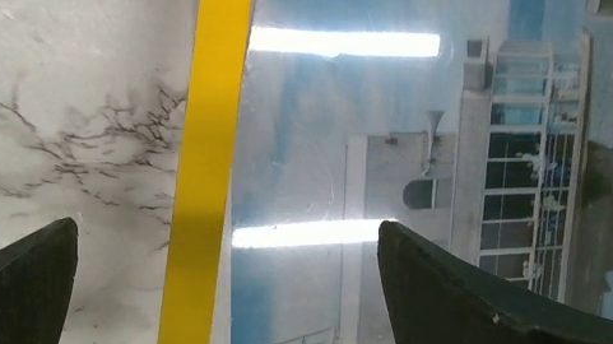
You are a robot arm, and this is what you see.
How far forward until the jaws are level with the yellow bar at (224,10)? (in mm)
67 millimeters
